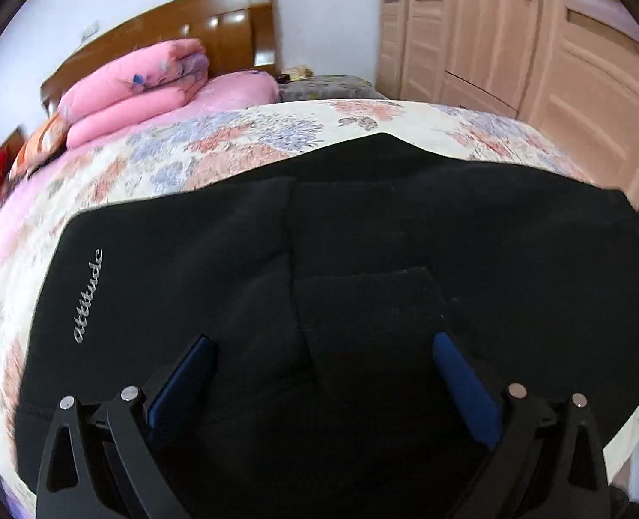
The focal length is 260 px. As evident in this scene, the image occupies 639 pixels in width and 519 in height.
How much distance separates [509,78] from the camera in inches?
17.39

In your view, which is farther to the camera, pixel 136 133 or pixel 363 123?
pixel 136 133

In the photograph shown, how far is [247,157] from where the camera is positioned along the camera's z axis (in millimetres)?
260

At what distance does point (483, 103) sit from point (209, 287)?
0.87 metres

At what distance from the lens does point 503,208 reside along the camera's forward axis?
0.17 m

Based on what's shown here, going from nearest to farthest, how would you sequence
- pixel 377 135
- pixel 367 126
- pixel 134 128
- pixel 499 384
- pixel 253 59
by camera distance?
1. pixel 499 384
2. pixel 377 135
3. pixel 367 126
4. pixel 134 128
5. pixel 253 59

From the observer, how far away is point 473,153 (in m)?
0.27

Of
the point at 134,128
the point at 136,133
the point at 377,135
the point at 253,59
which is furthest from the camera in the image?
the point at 253,59

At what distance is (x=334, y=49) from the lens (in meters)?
1.25

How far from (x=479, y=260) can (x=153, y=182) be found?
0.32m

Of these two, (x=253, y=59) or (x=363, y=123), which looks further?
(x=253, y=59)

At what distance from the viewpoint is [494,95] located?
52.6 cm

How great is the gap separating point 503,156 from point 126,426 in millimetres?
433

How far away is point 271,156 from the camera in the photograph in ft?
0.85

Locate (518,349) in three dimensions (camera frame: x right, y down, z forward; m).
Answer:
(0.117, 0.052, 0.117)

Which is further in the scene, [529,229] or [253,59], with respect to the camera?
[253,59]

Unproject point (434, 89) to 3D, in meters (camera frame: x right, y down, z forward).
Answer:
(0.454, -0.685, 0.827)

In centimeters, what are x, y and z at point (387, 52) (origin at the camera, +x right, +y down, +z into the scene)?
(37.6, -117.1, 112.2)

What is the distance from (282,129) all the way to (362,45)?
1521 millimetres

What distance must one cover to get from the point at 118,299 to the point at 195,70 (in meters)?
1.25

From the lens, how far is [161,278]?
5.14 inches

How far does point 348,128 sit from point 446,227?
0.21 metres

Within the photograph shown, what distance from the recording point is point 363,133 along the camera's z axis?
29.4 cm
